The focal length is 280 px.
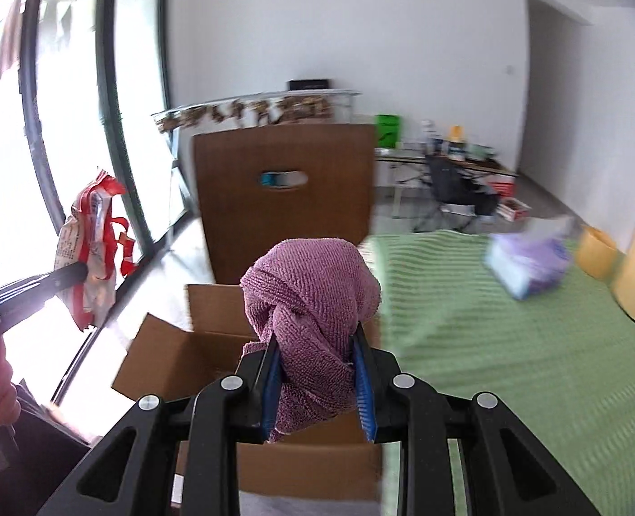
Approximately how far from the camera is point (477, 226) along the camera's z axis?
5.770 feet

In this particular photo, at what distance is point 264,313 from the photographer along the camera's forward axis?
114mm

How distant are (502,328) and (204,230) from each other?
23.14 inches

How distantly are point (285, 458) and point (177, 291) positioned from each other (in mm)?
1467

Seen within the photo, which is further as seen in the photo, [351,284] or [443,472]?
[351,284]

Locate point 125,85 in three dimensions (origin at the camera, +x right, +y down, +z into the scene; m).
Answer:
(-1.252, -1.128, 1.223)

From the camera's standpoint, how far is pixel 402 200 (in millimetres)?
2218

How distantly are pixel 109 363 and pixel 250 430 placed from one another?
1474mm

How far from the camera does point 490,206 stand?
138.9 centimetres

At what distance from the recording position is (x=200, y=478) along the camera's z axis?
0.041m

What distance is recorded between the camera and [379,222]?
6.667ft

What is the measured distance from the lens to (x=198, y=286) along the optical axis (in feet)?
1.314

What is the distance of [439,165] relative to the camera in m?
1.406

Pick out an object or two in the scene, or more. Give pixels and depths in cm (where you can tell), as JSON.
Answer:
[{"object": "tissue pack", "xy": [530, 264], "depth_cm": 31.0}, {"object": "green checked table", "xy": [523, 366], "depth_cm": 24.3}, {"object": "yellow cup", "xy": [595, 253]}, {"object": "crumpled purple cloth", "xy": [311, 303], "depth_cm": 10.4}, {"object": "wrapper", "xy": [90, 249], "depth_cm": 17.8}]

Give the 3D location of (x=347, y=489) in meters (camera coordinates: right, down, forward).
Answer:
(0.036, 0.277, 0.246)

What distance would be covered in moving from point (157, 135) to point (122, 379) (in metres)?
1.979

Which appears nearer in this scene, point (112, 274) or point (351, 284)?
point (351, 284)

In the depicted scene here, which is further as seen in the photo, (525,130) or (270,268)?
(525,130)
